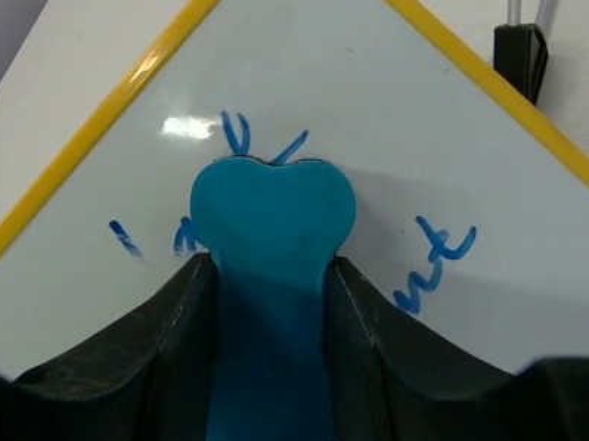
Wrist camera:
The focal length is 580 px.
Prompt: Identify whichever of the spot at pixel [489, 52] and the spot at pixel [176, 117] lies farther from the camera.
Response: the spot at pixel [489, 52]

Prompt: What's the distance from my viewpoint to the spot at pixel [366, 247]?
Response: 6.4 inches

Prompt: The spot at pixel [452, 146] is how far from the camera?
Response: 6.2 inches

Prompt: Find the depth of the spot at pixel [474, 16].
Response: 11.4 inches

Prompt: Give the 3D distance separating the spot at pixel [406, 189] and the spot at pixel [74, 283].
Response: 3.9 inches

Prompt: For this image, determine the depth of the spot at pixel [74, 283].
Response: 6.6 inches

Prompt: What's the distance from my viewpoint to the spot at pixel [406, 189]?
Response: 6.3 inches

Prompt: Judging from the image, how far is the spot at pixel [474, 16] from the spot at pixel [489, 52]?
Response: 1.0 inches

